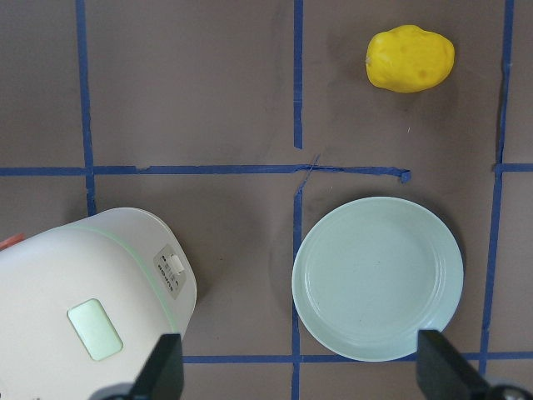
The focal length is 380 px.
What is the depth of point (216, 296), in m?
0.474
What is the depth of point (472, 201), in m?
0.459
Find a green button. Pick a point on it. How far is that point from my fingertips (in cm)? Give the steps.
Where the fingertips would meet: at (297, 342), depth ≈ 16.0 cm
Green button: at (92, 322), depth ≈ 28.2 cm
Forward = object depth − fingertip depth = 28.2 − 16.0 = 12.2 cm
Right of the fingertips ≈ -14.3 cm
Down from the fingertips ≈ 3.2 cm
Distance = √(forward² + right² + down²) = √(12.2² + (-14.3)² + 3.2²) = 19.1 cm
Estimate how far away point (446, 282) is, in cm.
45.7
